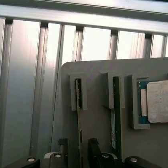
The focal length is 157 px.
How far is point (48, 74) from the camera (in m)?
0.18
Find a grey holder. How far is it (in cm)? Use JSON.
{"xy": [95, 124], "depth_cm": 17.3}
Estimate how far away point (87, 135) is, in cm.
17.4
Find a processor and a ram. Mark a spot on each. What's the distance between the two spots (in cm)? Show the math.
Processor: pixel (161, 100), depth: about 16.0 cm
Ram: pixel (78, 112), depth: about 14.9 cm
Offset in the image plane: about 8.7 cm
Depth offset = 16.0 - 14.9 = 1.1 cm
Straight-line distance = sqrt(offset in the image plane^2 + depth offset^2) = sqrt(8.7^2 + 1.1^2) = 8.8 cm
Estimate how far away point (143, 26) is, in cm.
17.8
